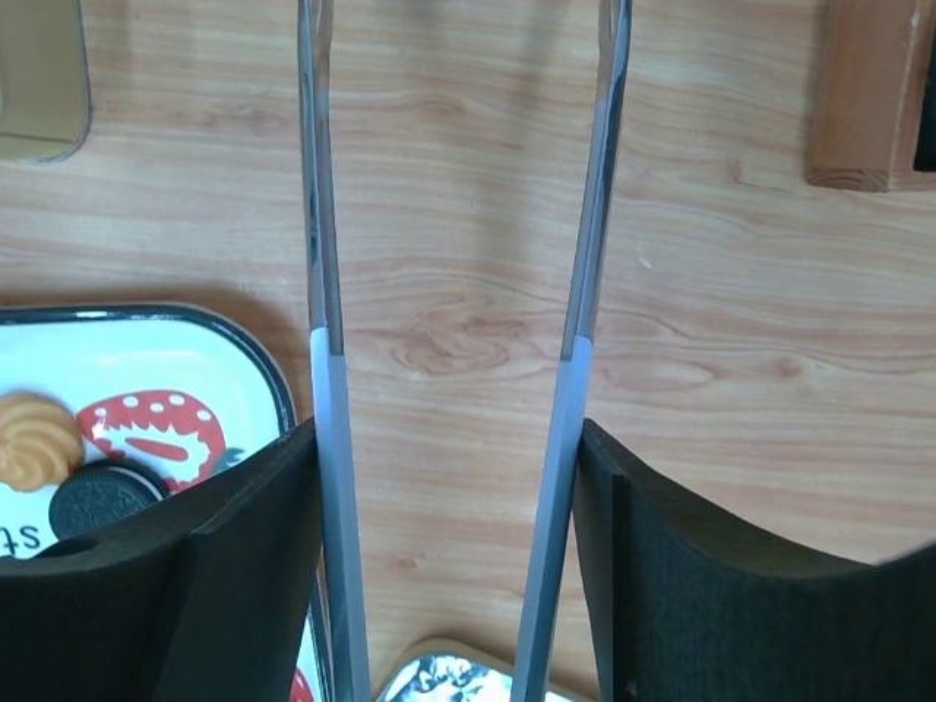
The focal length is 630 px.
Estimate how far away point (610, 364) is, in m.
0.255
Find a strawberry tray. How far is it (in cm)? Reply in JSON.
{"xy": [168, 383], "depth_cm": 25.0}
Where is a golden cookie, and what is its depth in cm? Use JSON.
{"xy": [22, 432], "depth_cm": 24.4}
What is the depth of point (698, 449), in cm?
26.6
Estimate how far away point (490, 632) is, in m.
0.292
